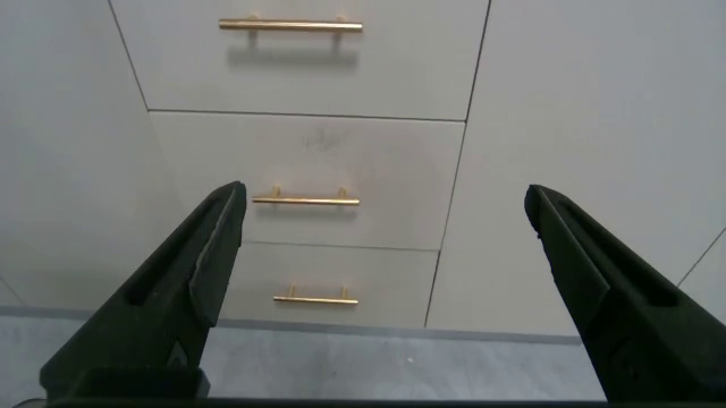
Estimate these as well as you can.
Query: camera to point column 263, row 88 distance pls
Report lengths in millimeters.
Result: around 437 millimeters
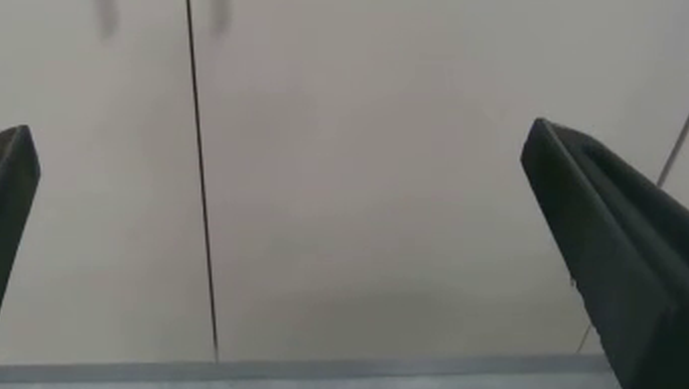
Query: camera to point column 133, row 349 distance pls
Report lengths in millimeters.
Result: around 686 millimeters
